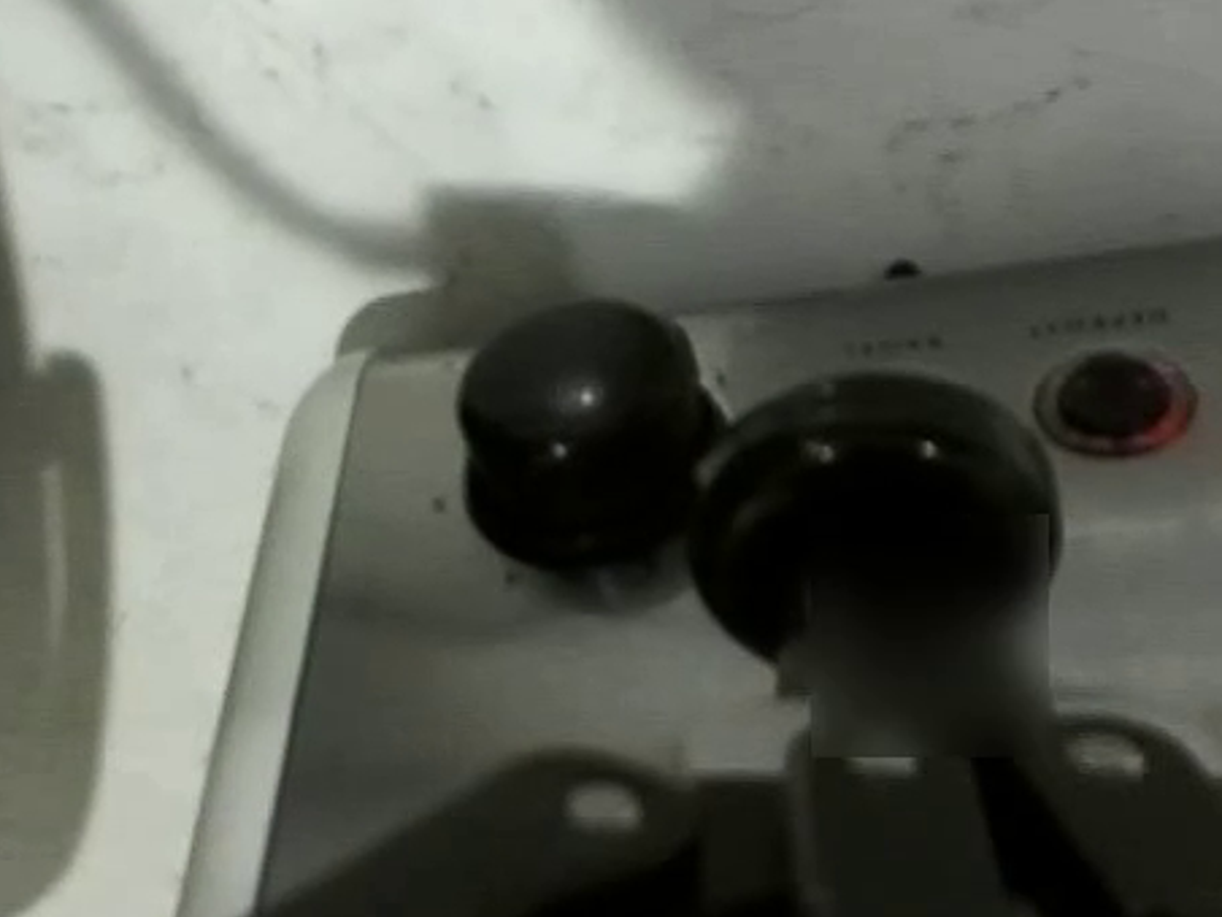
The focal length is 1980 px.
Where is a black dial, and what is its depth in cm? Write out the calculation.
Pixel: (577, 420)
Opposite edges: (580, 304), (603, 568)
Span in pixels = √((603 − 580)² + (568 − 304)²) = 265 px
True span ≈ 2.8 cm
Depth = focal length × true span / span in pixels = 1980 × 2.8 / 265 = 20.9 cm
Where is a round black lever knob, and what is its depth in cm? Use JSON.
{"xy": [874, 463], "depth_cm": 16.4}
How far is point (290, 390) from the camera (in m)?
0.28
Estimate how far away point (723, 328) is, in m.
0.23
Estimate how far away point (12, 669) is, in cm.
34.2
